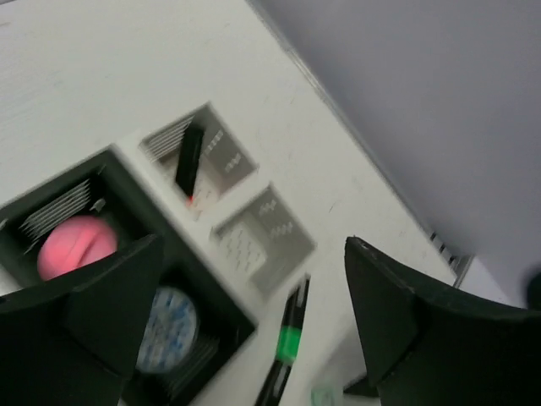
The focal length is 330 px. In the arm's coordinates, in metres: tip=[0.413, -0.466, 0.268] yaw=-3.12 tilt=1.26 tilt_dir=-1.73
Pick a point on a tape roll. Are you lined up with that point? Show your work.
Tape roll: at (166, 328)
Going straight down, the gripper lands at: (176, 276)
Offset right in the picture ≈ 0.001 m
Offset up in the picture ≈ -0.039 m
Picture right, in the arm's axes = (cos(yaw), sin(yaw)) = (cos(-3.12), sin(-3.12)) = (-1.000, -0.022)
Picture up, in the arm's axes = (-sin(yaw), cos(yaw)) = (0.022, -1.000)
Move = offset right · picture right + offset up · picture up = 0.001 · (-1.000, -0.022) + (-0.039) · (0.022, -1.000) = (-0.002, 0.039) m
Target = tip + move = (0.413, -0.466) + (-0.002, 0.039) = (0.411, -0.427) m
Distance to move = √((-0.002)² + 0.039²) = 0.039 m
Lined up (within 0.02 m)? 0.039 ≥ 0.02, so no
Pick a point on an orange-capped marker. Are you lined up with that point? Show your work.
Orange-capped marker: at (188, 161)
Going straight down, the gripper lands at: (176, 276)
Offset right in the picture ≈ 0.012 m
Offset up in the picture ≈ 0.122 m
Picture right, in the arm's axes = (cos(yaw), sin(yaw)) = (cos(-3.12), sin(-3.12)) = (-1.000, -0.022)
Picture up, in the arm's axes = (-sin(yaw), cos(yaw)) = (0.022, -1.000)
Move = offset right · picture right + offset up · picture up = 0.012 · (-1.000, -0.022) + 0.122 · (0.022, -1.000) = (-0.009, -0.122) m
Target = tip + move = (0.413, -0.466) + (-0.009, -0.122) = (0.404, -0.588) m
Distance to move = √((-0.009)² + (-0.122)²) = 0.122 m
Lined up (within 0.02 m)? 0.122 ≥ 0.02, so no
